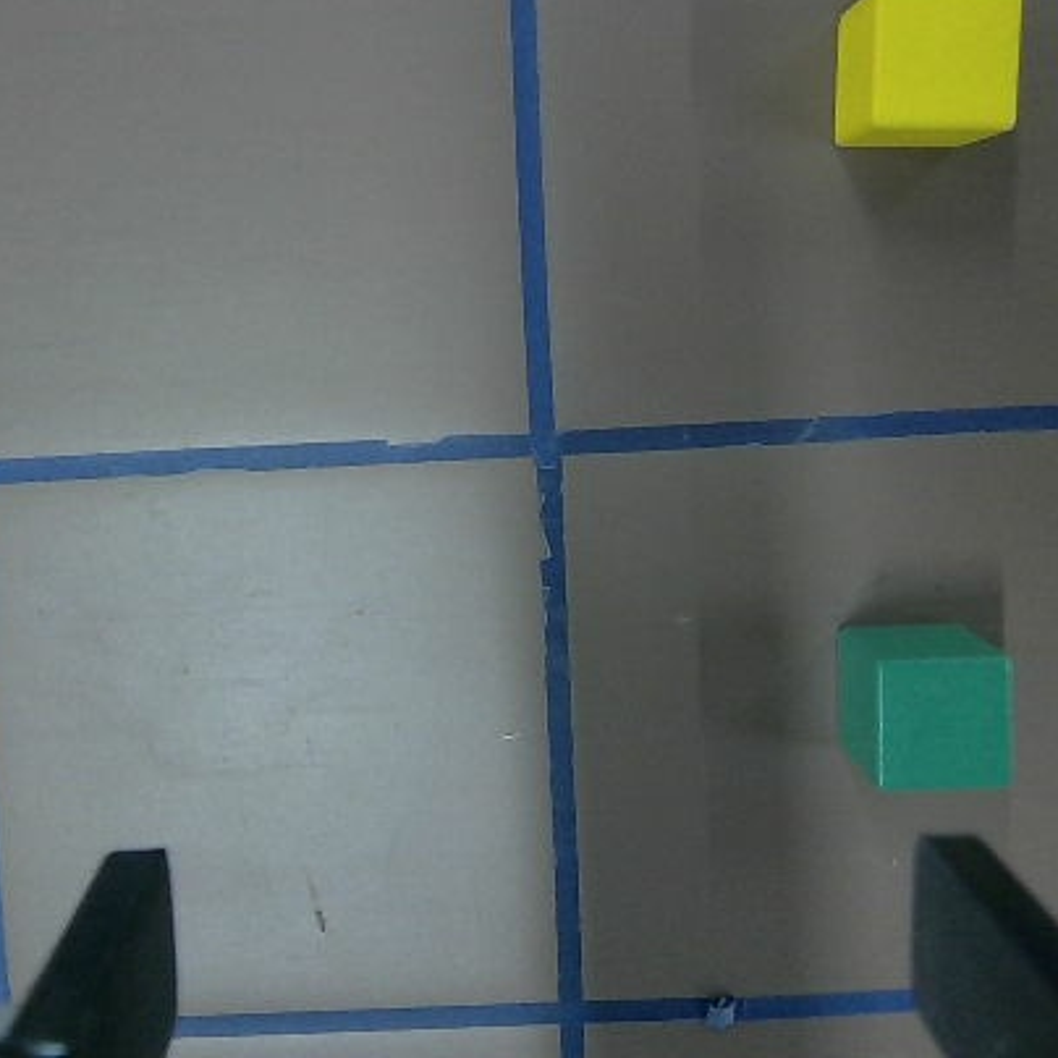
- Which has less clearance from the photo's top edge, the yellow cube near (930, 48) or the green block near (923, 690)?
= the yellow cube
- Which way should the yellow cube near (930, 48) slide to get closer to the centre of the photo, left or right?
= left
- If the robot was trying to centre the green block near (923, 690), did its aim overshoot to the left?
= yes
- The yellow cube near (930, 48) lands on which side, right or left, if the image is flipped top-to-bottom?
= right
